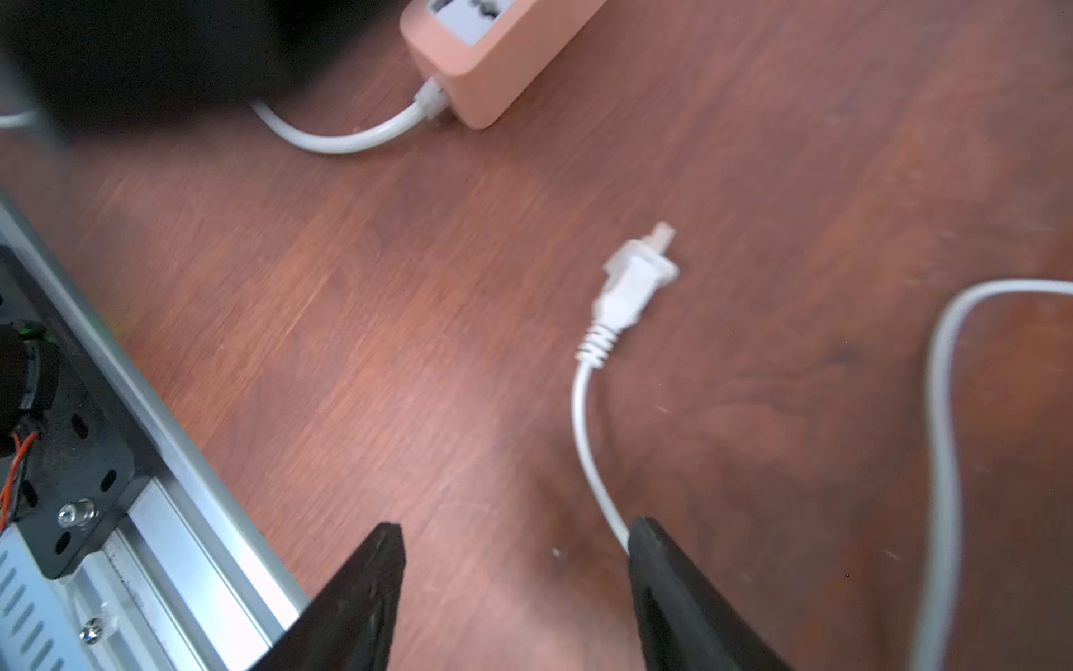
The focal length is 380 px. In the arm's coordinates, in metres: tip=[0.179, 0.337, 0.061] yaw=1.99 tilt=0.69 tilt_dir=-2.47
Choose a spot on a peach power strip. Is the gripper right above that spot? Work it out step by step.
Peach power strip: at (493, 52)
Spot straight below the gripper: (550, 499)
Offset right in the image ≈ -0.019 m
Offset up in the image ≈ 0.164 m
Image right, in the arm's axes = (cos(yaw), sin(yaw)) = (cos(1.99), sin(1.99)) = (-0.407, 0.913)
Image up, in the arm's axes = (-sin(yaw), cos(yaw)) = (-0.913, -0.407)
Move = offset right × image right + offset up × image up = -0.019 × (-0.407, 0.913) + 0.164 × (-0.913, -0.407) = (-0.142, -0.084) m
Target = tip + move = (0.179, 0.337) + (-0.142, -0.084) = (0.037, 0.253) m
Distance to move = √((-0.142)² + (-0.084)²) = 0.165 m
Lined up (within 0.02 m)? 0.165 ≥ 0.02, so no
